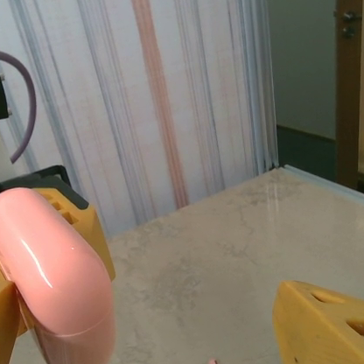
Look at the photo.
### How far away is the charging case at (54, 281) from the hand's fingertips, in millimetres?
26

